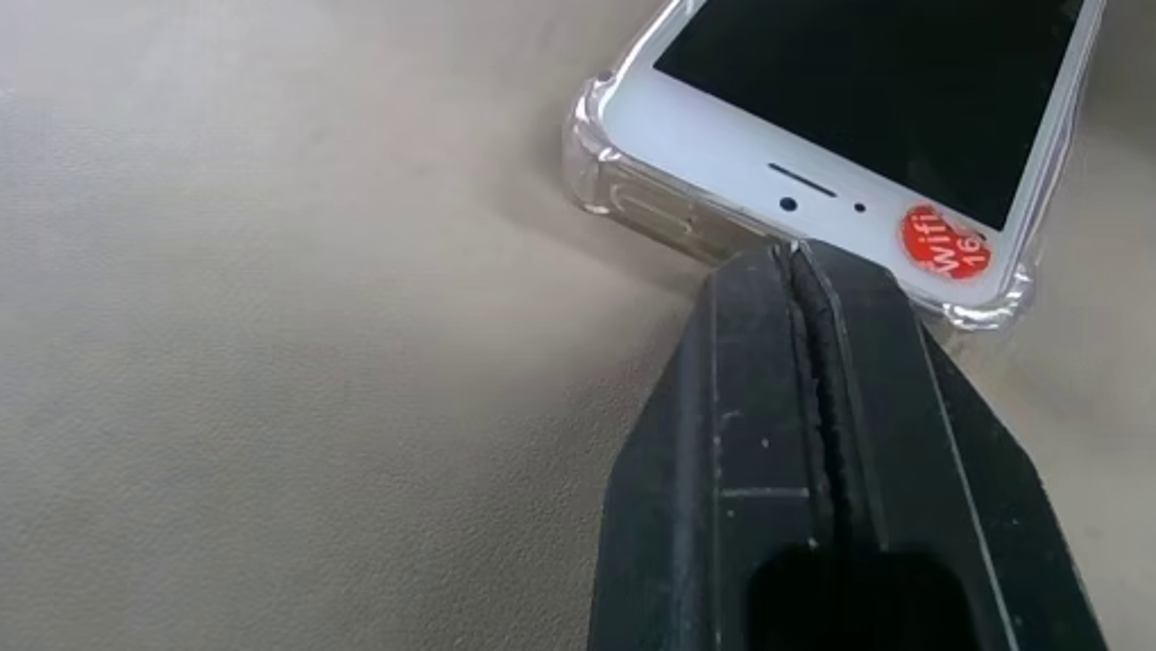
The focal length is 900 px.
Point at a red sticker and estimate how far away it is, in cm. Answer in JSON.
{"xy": [941, 239], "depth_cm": 10.8}
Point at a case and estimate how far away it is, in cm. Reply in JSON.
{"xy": [606, 178], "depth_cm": 10.6}
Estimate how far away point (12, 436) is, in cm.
8.4
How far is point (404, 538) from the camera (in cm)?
8.5
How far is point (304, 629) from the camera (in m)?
0.079
